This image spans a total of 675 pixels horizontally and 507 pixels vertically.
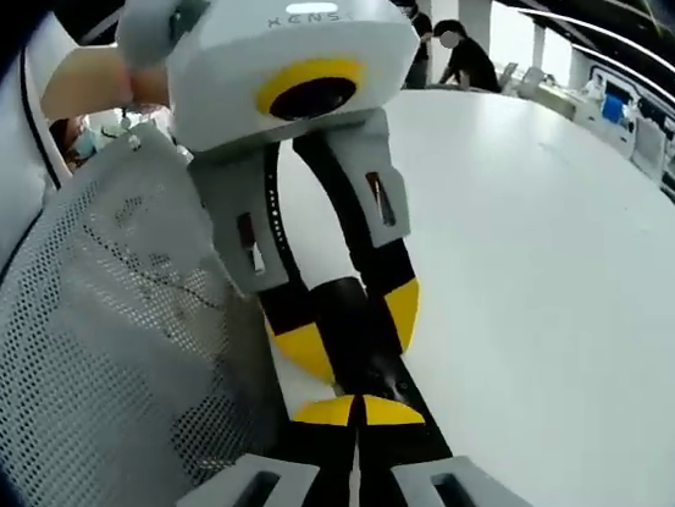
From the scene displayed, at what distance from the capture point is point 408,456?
5.4cm

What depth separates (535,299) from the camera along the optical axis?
0.516 feet

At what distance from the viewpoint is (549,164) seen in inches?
12.32

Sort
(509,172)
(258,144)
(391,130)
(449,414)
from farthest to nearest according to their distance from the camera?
1. (391,130)
2. (509,172)
3. (449,414)
4. (258,144)

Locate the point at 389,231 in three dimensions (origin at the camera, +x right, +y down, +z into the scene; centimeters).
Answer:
(2.5, -1.0, 11.9)

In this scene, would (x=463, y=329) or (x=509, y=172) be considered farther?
(x=509, y=172)

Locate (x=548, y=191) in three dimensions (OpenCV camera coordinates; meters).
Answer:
(0.285, -0.092, 0.257)

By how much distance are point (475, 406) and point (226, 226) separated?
0.16 m

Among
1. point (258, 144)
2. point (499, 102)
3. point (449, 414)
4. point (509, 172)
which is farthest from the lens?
point (499, 102)

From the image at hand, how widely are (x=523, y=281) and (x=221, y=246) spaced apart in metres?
0.21

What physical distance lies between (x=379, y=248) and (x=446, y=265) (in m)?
0.10

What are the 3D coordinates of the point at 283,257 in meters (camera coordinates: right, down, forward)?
(-0.024, 0.002, 0.113)

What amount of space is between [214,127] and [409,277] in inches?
4.22

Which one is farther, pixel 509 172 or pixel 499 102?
pixel 499 102

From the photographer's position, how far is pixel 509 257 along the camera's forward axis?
0.624ft

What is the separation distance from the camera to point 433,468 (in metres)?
0.04

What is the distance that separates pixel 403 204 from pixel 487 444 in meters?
0.14

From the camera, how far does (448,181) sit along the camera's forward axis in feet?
0.91

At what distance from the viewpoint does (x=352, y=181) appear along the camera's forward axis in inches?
4.43

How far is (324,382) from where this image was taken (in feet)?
0.46

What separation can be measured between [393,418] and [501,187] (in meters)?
0.30

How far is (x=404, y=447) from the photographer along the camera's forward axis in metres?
0.06
